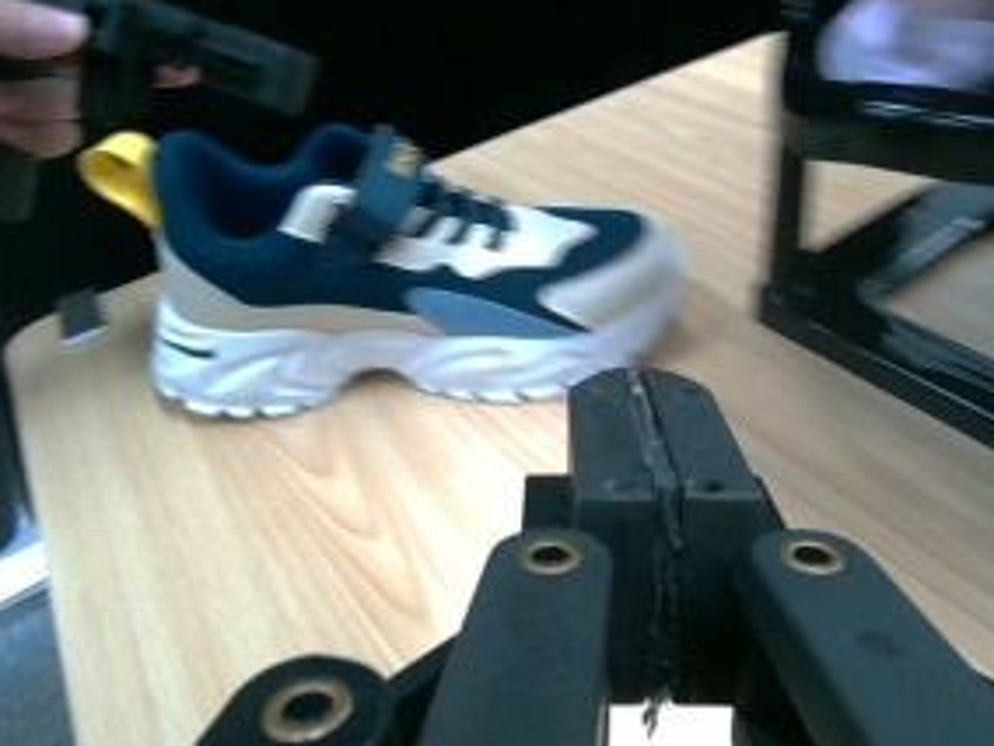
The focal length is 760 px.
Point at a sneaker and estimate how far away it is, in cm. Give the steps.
Pixel: (344, 267)
Edge pixels: (164, 277), (681, 254)
Size in pixels = √((681 - 164)² + (277 - 254)²) = 518 px
Physical size ≈ 20.0 cm
Depth = focal length × physical size / size in pixels = 760 × 20.0 / 518 = 29.3 cm
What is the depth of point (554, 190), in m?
0.441
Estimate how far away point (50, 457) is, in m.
0.314
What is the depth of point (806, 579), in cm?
6.6
